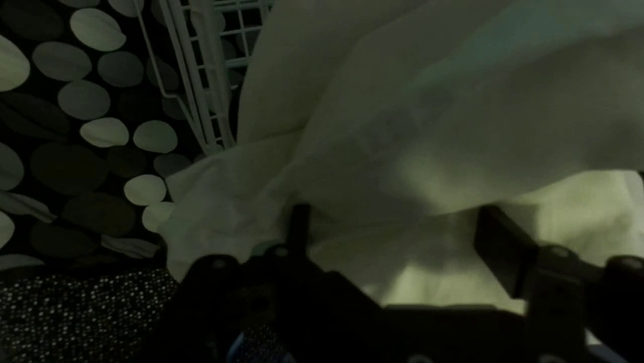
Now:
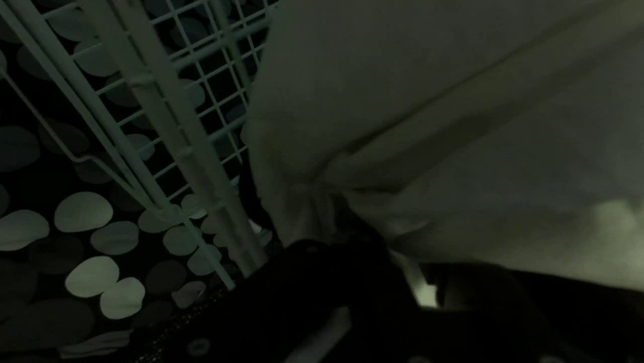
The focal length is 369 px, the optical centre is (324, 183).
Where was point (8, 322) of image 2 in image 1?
[76, 199]
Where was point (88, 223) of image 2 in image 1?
[157, 146]
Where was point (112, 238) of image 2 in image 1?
[169, 165]
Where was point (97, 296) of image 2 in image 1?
[143, 207]
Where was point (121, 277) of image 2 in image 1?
[164, 199]
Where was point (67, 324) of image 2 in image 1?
[114, 219]
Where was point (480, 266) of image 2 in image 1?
on the gripper
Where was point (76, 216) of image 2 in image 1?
[150, 137]
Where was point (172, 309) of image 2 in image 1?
hidden
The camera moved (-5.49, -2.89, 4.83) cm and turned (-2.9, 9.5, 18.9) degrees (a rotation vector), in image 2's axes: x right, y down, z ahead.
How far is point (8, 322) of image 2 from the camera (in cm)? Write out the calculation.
Match in image 1: (76, 199)
Lens distortion: small
With the camera's turn undone = (76, 199) rotated by (2.9, -9.5, -18.9) degrees = (-3, 282)
Parallax in y = 282 − 322 = -40 px
Pixels from centre = 282 − 183 = 99 px
Depth = (focal length × move down − pixels from centre × move ahead) / parallax = (369 × (-2.89) − 99 × 4.83) / (-40) = (-1066.41 − 478.17) / (-40) = -1544.58 / (-40) = 38.6 cm
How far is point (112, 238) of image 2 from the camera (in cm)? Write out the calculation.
Match in image 1: (169, 165)
Lens distortion: small
With the camera's turn undone = (169, 165) rotated by (2.9, -9.5, -18.9) degrees = (92, 211)
Parallax in y = 211 − 238 = -27 px
Pixels from centre = 211 − 183 = 28 px
Depth = (focal length × move down − pixels from centre × move ahead) / parallax = (369 × (-2.89) − 28 × 4.83) / (-27) = (-1066.41 − 135.24) / (-27) = -1201.65 / (-27) = 44.5 cm
